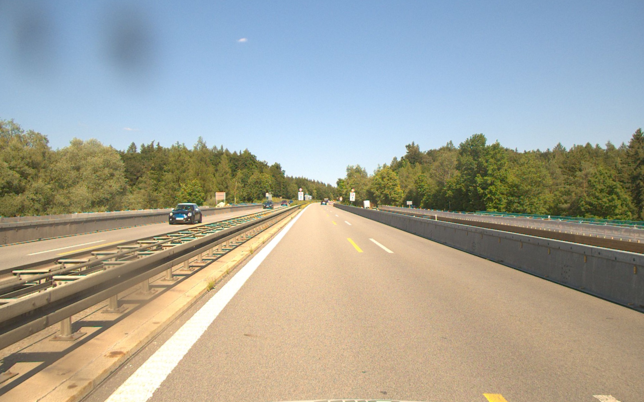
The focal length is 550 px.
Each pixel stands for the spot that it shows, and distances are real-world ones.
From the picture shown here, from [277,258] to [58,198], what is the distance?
53.9 metres

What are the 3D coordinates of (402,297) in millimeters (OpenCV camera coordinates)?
(1260, 1441, 8556)

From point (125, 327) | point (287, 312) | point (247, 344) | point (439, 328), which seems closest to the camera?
point (247, 344)

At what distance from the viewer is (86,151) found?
6241 cm

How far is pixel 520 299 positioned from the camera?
8.47 metres

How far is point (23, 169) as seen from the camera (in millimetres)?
59608

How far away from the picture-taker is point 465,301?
8244 millimetres

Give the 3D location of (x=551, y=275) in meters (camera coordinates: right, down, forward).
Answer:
(4.58, 1.43, 10.86)

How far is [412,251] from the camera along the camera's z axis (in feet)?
53.9

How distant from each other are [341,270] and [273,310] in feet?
14.2

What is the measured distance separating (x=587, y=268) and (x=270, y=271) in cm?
600

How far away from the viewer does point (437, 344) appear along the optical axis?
5.74 meters

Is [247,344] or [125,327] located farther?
[125,327]

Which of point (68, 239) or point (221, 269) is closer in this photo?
point (221, 269)

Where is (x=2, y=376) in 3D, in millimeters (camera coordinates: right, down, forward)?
(-2491, 1305, 4284)

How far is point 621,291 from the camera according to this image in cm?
856

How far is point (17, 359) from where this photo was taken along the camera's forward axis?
4.78 m

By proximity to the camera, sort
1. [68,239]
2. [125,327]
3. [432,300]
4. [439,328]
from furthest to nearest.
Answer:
[68,239] > [432,300] > [439,328] > [125,327]

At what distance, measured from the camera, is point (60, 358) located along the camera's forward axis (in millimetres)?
4851

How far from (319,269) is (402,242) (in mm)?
8063

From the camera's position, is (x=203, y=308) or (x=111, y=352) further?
(x=203, y=308)

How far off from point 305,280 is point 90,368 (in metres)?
5.77

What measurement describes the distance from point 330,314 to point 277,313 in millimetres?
689
